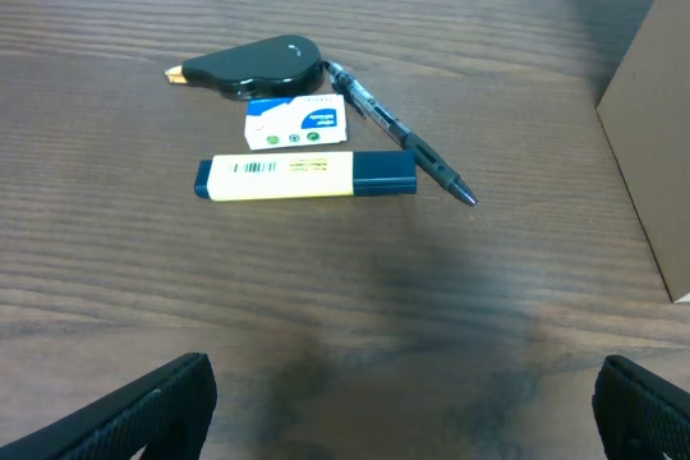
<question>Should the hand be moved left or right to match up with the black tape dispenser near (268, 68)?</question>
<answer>Left for the black tape dispenser near (268, 68).</answer>
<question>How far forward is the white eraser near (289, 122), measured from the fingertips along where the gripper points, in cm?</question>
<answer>It's 16.5 centimeters.</answer>
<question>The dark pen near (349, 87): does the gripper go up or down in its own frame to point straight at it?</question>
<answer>Move the gripper up.</answer>
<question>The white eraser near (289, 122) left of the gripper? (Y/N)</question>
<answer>Y.</answer>
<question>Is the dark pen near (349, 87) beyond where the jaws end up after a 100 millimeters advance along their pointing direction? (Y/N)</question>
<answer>Y.</answer>
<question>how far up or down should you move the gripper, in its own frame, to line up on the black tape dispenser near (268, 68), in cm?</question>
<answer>The gripper should go 5.0 centimeters up.</answer>
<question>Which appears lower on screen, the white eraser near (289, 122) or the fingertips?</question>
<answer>The fingertips are lower in the photo.</answer>
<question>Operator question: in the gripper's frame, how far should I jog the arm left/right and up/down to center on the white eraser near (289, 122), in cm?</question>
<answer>Shift 6.3 centimeters left and 2.5 centimeters up.</answer>
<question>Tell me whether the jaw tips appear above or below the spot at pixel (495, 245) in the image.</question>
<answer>In the image, the jaw tips are below the spot at pixel (495, 245).</answer>
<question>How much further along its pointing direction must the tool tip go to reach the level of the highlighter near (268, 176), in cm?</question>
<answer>13.4 centimeters forward.</answer>
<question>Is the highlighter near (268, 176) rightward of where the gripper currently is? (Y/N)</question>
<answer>N.</answer>
